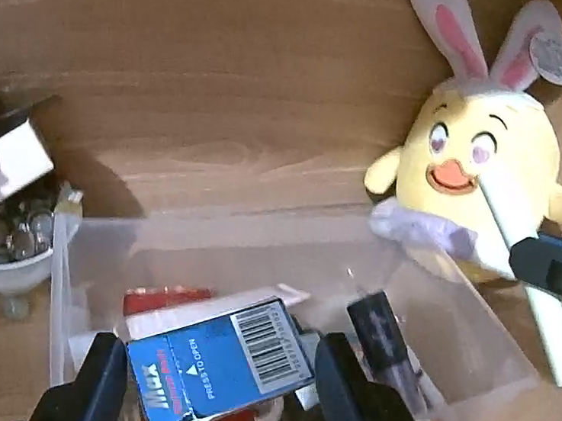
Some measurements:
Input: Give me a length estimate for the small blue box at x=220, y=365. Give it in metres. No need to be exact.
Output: approximately 0.04 metres
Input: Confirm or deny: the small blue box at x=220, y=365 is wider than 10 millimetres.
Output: yep
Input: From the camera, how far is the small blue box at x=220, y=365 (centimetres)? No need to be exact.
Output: approximately 12 centimetres
